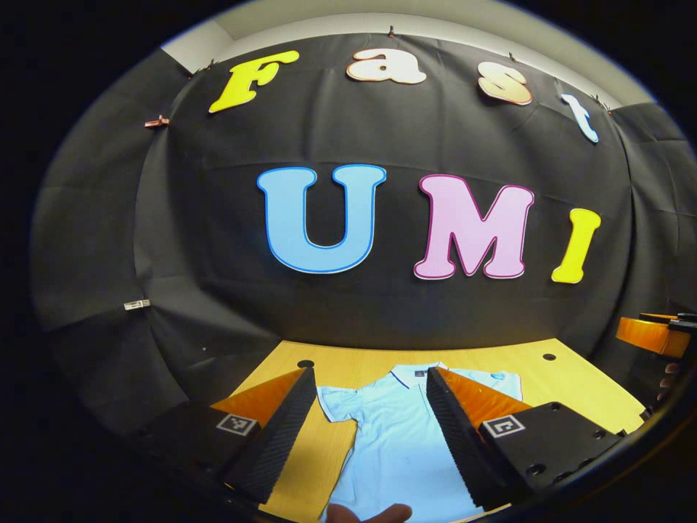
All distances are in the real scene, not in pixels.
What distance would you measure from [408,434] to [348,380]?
9.29 inches

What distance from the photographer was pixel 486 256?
21.48 inches

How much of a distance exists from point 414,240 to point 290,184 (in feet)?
1.16

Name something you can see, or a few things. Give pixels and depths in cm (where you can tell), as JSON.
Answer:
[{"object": "black cloth wall", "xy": [375, 312], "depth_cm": 64.0}, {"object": "wooden table", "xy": [585, 381]}]

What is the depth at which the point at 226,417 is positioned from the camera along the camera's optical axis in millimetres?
70

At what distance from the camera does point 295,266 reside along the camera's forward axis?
24.14 inches

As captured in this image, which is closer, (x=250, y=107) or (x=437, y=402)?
(x=437, y=402)

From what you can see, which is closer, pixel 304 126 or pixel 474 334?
pixel 304 126

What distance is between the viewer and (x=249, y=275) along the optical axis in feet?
2.11

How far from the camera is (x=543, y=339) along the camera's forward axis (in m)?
0.58

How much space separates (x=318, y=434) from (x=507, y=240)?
0.71 meters

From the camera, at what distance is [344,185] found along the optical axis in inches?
21.25

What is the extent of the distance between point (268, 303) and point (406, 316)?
1.363ft

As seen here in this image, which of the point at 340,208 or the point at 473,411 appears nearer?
the point at 473,411

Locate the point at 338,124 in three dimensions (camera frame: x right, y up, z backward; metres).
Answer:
(-0.036, 0.398, -0.501)

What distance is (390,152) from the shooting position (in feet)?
1.67

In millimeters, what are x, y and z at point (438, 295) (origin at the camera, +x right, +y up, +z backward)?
(245, -106, -598)

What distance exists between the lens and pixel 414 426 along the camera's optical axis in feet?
1.20
